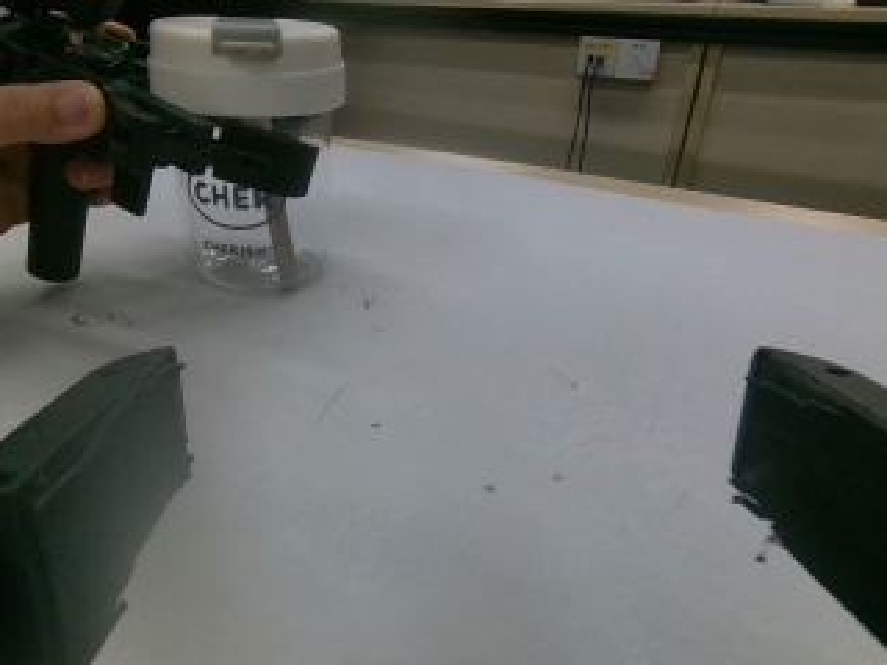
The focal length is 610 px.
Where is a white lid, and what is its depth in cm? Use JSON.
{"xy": [234, 67], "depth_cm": 23.0}
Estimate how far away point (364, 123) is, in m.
1.719
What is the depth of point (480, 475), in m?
0.192
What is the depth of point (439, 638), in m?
0.145
